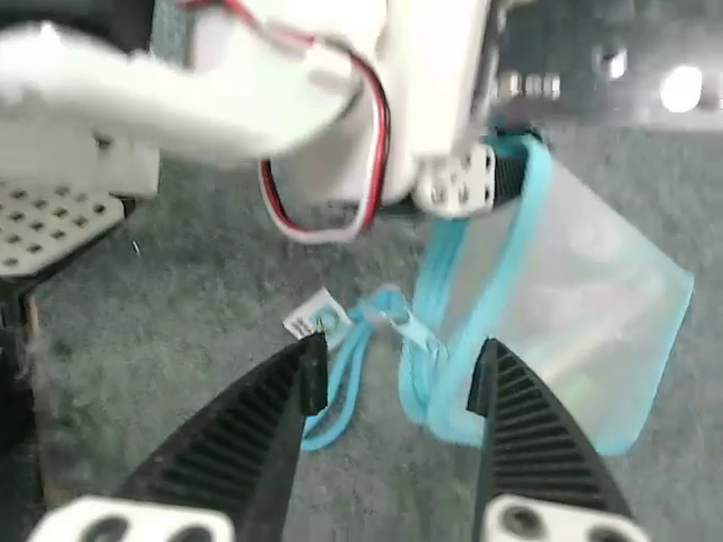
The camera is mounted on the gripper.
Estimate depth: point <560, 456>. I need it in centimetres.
8.8

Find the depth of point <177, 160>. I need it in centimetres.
25.6

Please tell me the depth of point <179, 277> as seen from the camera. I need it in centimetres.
25.5

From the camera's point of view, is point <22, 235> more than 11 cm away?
Yes.

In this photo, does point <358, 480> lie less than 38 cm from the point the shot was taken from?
Yes.

